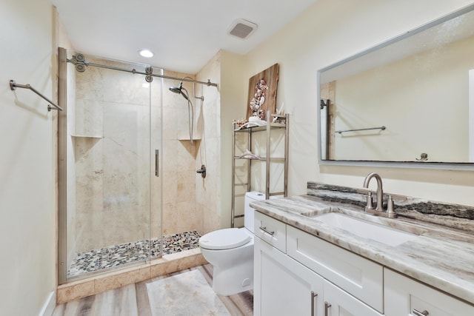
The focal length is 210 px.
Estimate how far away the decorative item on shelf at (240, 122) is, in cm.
213.9
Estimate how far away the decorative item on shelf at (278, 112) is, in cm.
184.6
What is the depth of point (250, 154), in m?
2.02
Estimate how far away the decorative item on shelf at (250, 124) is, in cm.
189.6
